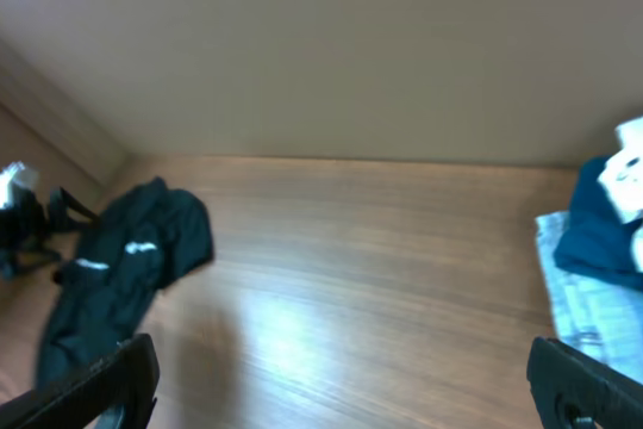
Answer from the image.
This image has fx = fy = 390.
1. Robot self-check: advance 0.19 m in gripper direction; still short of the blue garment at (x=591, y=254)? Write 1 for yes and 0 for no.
1
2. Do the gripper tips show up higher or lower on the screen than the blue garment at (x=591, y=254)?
lower
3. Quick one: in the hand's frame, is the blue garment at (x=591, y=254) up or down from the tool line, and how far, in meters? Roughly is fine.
down by 0.13 m
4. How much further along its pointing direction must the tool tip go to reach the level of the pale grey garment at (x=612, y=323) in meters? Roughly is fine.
0.21 m
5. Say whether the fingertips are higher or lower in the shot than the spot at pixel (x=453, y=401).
higher
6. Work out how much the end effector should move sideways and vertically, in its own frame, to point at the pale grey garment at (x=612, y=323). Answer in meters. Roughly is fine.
right by 0.24 m / down by 0.17 m
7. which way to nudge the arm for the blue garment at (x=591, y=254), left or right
right
